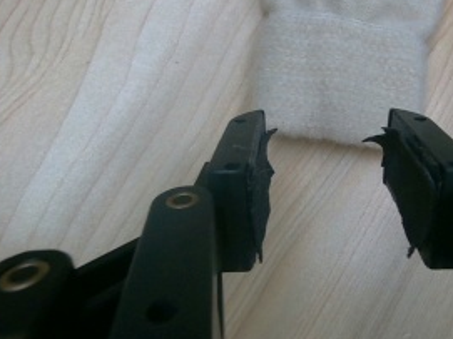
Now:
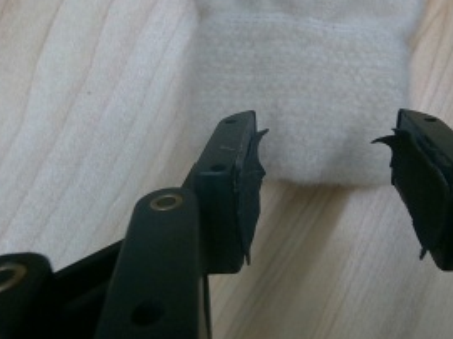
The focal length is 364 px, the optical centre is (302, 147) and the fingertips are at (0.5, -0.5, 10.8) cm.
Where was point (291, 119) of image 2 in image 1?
[334, 93]
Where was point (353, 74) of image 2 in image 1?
[383, 63]
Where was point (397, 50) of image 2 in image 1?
[418, 47]
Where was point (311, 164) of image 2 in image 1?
[348, 128]
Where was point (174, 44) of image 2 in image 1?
[244, 28]
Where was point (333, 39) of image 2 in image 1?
[369, 35]
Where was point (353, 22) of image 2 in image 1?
[385, 23]
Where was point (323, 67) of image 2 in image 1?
[360, 56]
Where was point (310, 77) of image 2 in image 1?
[350, 63]
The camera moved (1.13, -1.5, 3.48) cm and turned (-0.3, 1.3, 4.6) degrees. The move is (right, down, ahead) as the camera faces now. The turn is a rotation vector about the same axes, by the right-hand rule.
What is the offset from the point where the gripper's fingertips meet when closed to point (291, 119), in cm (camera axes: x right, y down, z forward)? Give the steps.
Same point in image 1: (334, 93)
Lens distortion: small
Corrected for the turn = (334, 93) rotated by (0.3, -1.3, -4.6) degrees = (321, 89)
Disparity in x = 321 - 291 = 30 px
Pixels from centre = 321 - 302 = 19 px
Depth = (focal length · move right - pixels from centre · move ahead) / disparity = (364 · 1.13 - 19 · 3.48) / 30 = (411.32 - 66.12) / 30 = 345.2 / 30 = 11.5 cm
Right of the camera = (x - centre x) · depth / focal length = (291 - 302) · 11.5 / 364 = -0.3 cm
Down from the camera = (y - centre y) · depth / focal length = (119 - 147) · 11.5 / 364 = -0.9 cm
Offset = (right, down, depth) - fingertips = (-0.3, -0.9, 11.5) - (0.5, -0.5, 10.8) = (-0.8, -0.4, 0.7) cm
Would closing now pinch that exact spot? maybe
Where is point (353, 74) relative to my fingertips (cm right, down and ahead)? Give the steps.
Same point in image 1: (383, 63)
Lens distortion: small
Corrected for the turn = (383, 63) rotated by (0.3, -1.3, -4.6) degrees = (367, 56)
Disparity in y = 56 - 74 = -18 px
Pixels from centre = 56 - 147 = -91 px
Depth = (focal length · move down - pixels from centre · move ahead) / disparity = (364 · (-1.5) - (-91) · 3.48) / (-18) = (-546 - (-316.68)) / (-18) = -229.32 / (-18) = 12.7 cm
Right of the camera = (x - centre x) · depth / focal length = (353 - 302) · 12.7 / 364 = 1.8 cm
Down from the camera = (y - centre y) · depth / focal length = (74 - 147) · 12.7 / 364 = -2.5 cm
Offset = (right, down, depth) - fingertips = (1.8, -2.5, 12.7) - (0.5, -0.5, 10.8) = (1.3, -2.0, 1.9) cm
Would closing now pinch that exact spot? no
